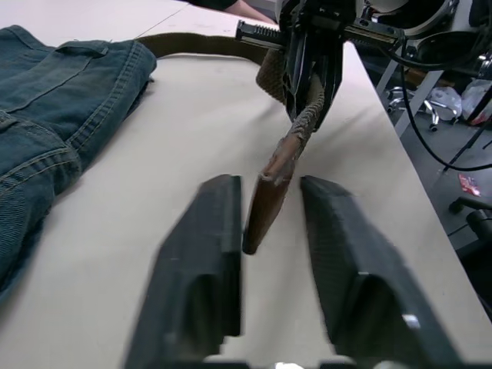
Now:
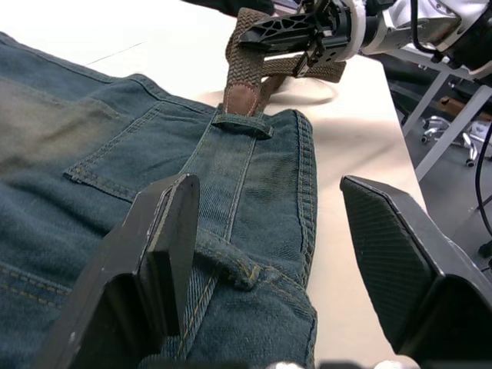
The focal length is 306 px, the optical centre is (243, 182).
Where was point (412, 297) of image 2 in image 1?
on the gripper
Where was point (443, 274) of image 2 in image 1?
on the gripper
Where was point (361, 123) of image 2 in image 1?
[349, 104]
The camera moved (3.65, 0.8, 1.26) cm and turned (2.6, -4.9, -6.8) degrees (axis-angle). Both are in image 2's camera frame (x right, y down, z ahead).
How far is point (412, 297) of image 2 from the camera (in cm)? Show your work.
Same point in image 1: it moves with the camera, so can't triangulate
Depth by eye ≈ 6.2 cm
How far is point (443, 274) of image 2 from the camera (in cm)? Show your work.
Same point in image 1: it moves with the camera, so can't triangulate
Depth by eye ≈ 5.6 cm
